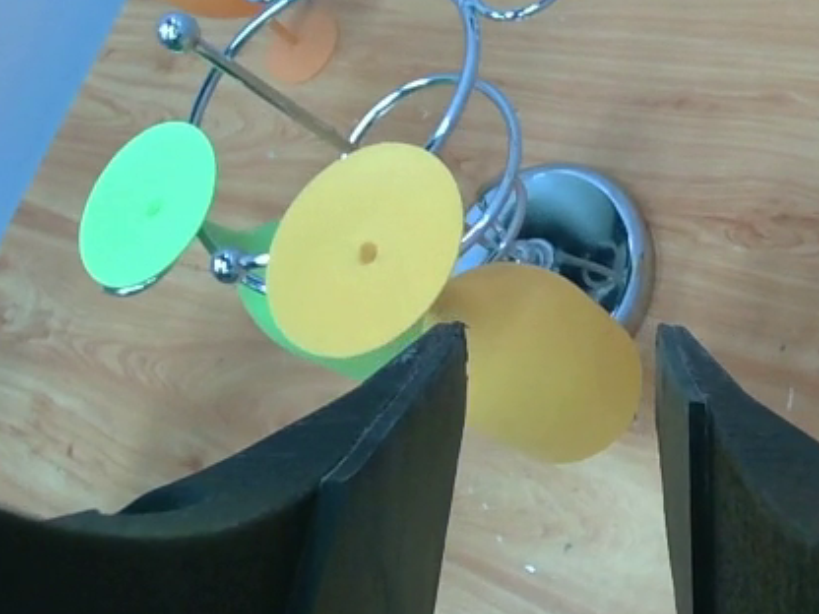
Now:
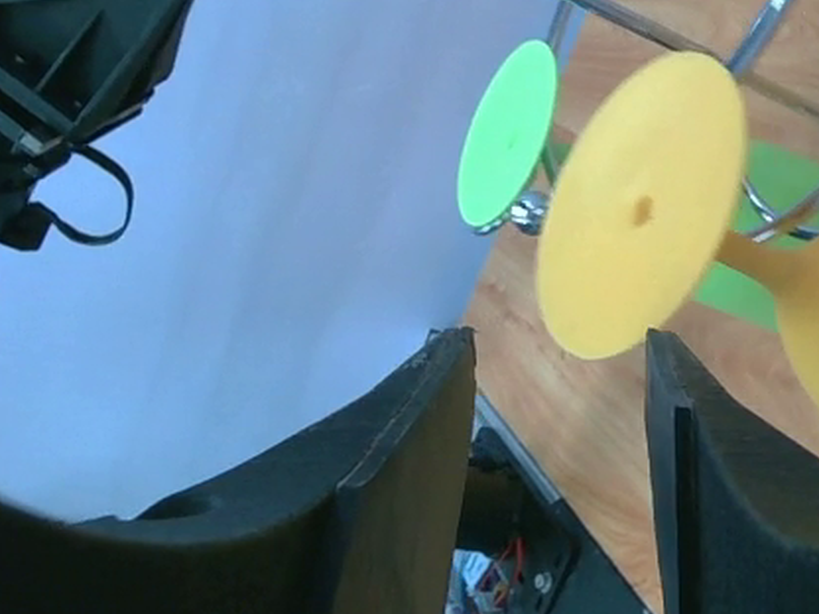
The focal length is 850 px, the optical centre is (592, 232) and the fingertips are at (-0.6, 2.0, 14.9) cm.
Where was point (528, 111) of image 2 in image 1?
[180, 182]
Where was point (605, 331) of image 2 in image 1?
[350, 340]
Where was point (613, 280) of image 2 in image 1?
[348, 302]
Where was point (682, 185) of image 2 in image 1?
[405, 234]
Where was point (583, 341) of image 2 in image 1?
[328, 349]
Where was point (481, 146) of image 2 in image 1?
[107, 214]
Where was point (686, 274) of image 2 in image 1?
[420, 297]
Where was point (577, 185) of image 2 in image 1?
[304, 233]
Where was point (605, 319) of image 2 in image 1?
[349, 331]
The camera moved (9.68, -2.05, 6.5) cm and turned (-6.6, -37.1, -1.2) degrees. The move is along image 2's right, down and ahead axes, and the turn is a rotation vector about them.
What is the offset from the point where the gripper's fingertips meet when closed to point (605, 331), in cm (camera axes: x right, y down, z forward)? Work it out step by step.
In image 1: (350, 340)
Lens distortion: small
Without the rotation = (350, 340) rotated by (6.6, 37.1, 1.2) degrees = (921, 241)
Parallax in x = 921 - 605 = 316 px
Pixels from centre = 921 - 592 = 329 px
Depth = (focal length × move right - pixels from centre × move ahead) / parallax = (850 × 9.68 - 329 × 6.5) / 316 = (8228 - 2138.5) / 316 = 6089.5 / 316 = 19.3 cm
Right of the camera = (x - centre x) × depth / focal length = (605 - 592) × 19.3 / 850 = 0.3 cm
Down from the camera = (y - centre y) × depth / focal length = (331 - 232) × 19.3 / 850 = 2.2 cm
Offset = (right, down, depth) - fingertips = (0.3, 2.2, 19.3) - (-0.6, 2.0, 14.9) = (0.9, 0.2, 4.4) cm
Is that point where the fingertips would close? no
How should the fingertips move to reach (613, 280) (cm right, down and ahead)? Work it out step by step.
In image 1: (348, 302)
Lens distortion: small
Without the rotation = (348, 302) rotated by (6.6, 37.1, 1.2) degrees = (920, 202)
Parallax in x = 920 - 613 = 307 px
Pixels from centre = 920 - 592 = 328 px
Depth = (focal length × move right - pixels from centre × move ahead) / parallax = (850 × 9.68 - 328 × 6.5) / 307 = (8228 - 2132) / 307 = 6096 / 307 = 19.9 cm
Right of the camera = (x - centre x) × depth / focal length = (613 - 592) × 19.9 / 850 = 0.5 cm
Down from the camera = (y - centre y) × depth / focal length = (280 - 232) × 19.9 / 850 = 1.1 cm
Offset = (right, down, depth) - fingertips = (0.5, 1.1, 19.9) - (-0.6, 2.0, 14.9) = (1.1, -0.9, 5.0) cm
Is that point where the fingertips would close? no
